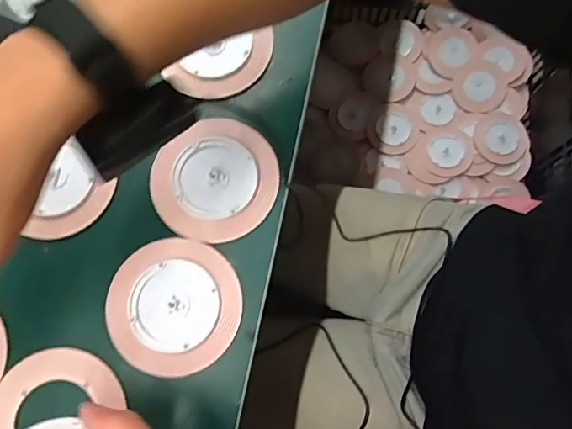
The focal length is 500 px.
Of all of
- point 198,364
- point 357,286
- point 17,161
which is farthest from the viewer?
point 357,286

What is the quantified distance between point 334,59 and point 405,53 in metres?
0.146

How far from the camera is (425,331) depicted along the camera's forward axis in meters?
0.494

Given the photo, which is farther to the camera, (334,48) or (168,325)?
(334,48)

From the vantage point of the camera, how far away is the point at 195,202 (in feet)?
1.308

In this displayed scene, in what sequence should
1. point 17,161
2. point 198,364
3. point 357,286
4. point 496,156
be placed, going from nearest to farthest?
point 17,161
point 198,364
point 357,286
point 496,156

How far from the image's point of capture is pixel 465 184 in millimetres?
953

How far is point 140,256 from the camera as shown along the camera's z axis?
1.284ft

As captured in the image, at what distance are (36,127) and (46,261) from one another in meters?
0.197

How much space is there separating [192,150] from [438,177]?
664mm

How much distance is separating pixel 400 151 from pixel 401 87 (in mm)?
133

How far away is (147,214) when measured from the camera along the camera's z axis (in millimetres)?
403

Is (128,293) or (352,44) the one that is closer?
(128,293)

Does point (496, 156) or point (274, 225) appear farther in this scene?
point (496, 156)

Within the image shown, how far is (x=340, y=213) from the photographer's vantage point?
2.018ft

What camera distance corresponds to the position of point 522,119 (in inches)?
37.97

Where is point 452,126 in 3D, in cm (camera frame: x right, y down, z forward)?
(32.5, -17.1, 97.3)

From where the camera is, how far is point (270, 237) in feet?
1.303

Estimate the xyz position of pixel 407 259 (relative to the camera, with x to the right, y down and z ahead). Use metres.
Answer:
(0.136, 0.050, 0.559)

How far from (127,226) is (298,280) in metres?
0.284

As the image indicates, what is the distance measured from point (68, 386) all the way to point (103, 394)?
0.089 feet

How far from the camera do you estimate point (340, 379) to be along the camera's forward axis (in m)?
0.554

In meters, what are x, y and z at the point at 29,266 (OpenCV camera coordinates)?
(-0.200, 0.040, 0.391)
